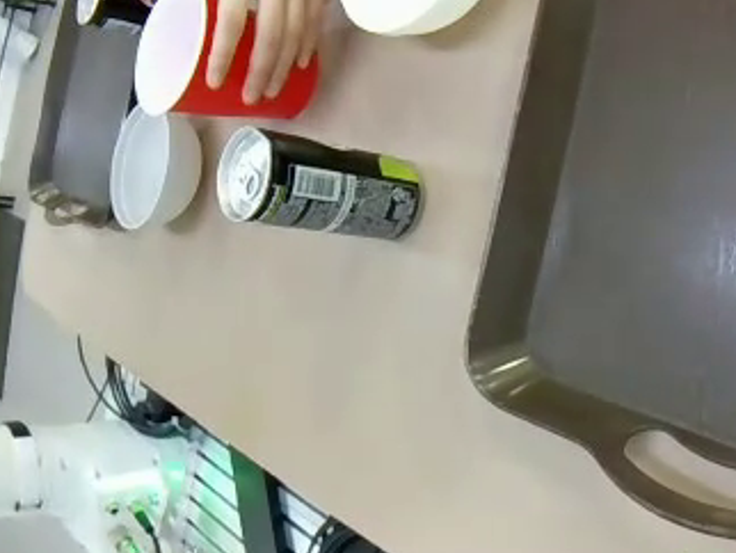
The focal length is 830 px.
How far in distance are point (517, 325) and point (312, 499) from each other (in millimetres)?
220

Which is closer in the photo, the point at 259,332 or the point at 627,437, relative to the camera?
the point at 627,437

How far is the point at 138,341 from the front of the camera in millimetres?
791

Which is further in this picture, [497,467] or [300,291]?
[300,291]

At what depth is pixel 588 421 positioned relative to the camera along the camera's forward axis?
38.4 cm

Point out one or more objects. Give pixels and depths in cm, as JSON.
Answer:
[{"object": "red cup", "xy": [184, 49], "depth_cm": 52.8}]

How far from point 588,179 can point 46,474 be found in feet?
2.582

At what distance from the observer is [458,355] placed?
0.471 metres

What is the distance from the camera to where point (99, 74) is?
894 mm

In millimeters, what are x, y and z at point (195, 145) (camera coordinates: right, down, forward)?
(-148, -113, 696)

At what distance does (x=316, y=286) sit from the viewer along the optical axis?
0.579 meters

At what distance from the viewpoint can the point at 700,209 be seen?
1.179 ft

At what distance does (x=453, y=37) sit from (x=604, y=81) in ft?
0.403

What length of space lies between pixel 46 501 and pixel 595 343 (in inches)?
30.78

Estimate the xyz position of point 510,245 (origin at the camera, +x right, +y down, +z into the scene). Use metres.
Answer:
(0.073, -0.016, 0.424)

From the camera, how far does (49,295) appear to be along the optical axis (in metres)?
1.006

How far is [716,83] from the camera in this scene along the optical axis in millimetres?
357

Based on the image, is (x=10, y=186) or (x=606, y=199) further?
(x=10, y=186)
